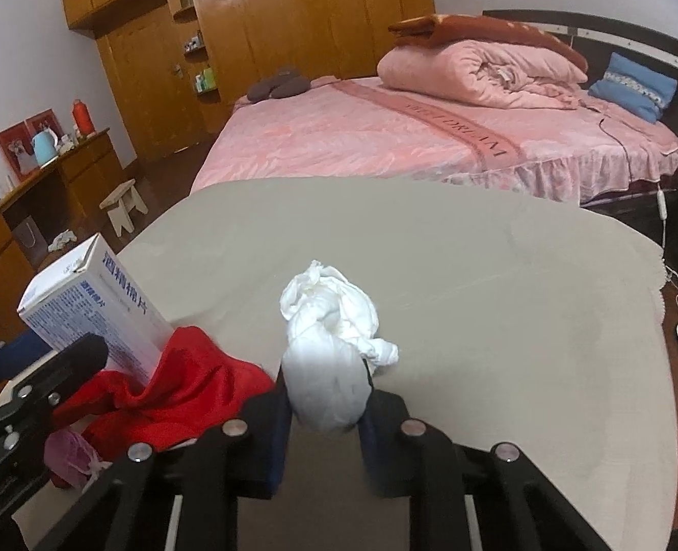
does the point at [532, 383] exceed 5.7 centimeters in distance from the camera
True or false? true
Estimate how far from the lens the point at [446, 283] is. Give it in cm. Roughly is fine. 20
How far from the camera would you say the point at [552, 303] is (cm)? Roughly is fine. 17
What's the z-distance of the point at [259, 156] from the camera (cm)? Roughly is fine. 65
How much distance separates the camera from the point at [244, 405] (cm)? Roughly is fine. 9
